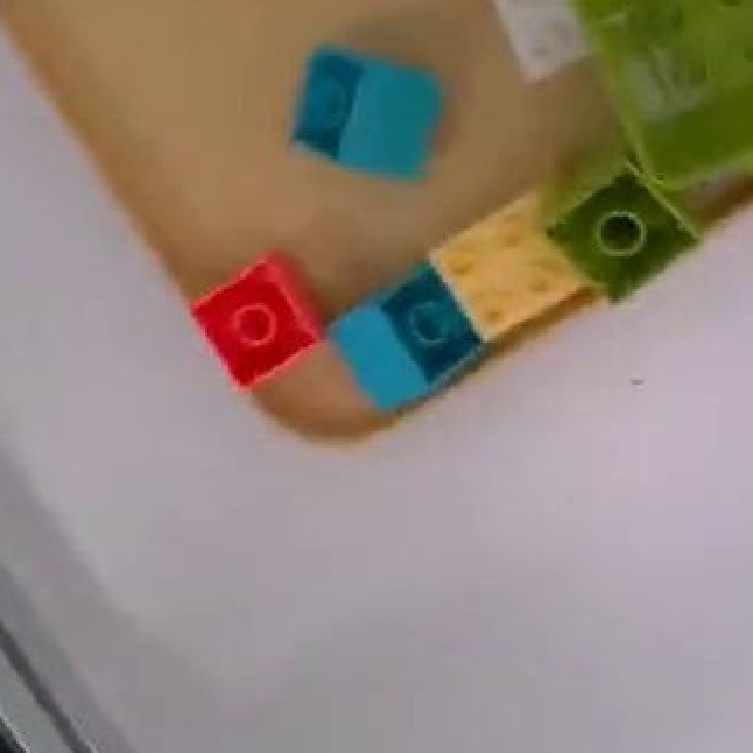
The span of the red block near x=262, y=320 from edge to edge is 34 mm.
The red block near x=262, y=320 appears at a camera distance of 287 mm.
